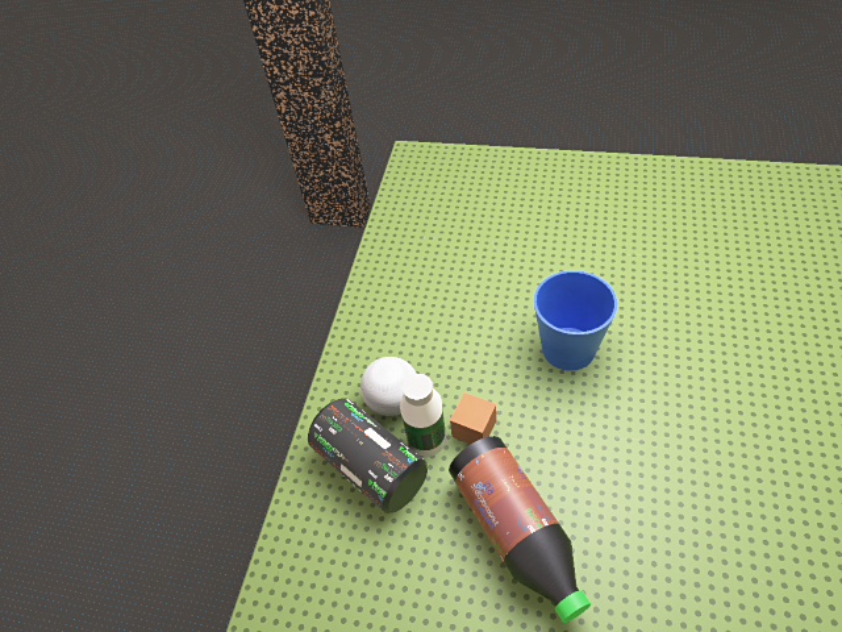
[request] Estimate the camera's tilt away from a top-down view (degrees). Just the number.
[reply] 38
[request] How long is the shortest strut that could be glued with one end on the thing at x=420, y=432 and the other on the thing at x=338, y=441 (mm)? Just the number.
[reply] 10
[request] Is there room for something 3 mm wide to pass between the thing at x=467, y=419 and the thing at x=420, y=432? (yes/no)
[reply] Yes
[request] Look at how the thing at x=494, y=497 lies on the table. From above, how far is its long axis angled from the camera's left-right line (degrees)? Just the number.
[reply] 62
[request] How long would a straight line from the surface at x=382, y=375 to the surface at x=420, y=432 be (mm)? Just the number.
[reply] 78
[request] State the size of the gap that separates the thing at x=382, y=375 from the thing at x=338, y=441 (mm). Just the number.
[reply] 10
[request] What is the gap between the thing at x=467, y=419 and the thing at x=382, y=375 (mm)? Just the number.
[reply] 49
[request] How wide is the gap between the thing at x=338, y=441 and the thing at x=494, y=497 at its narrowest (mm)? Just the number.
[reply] 22
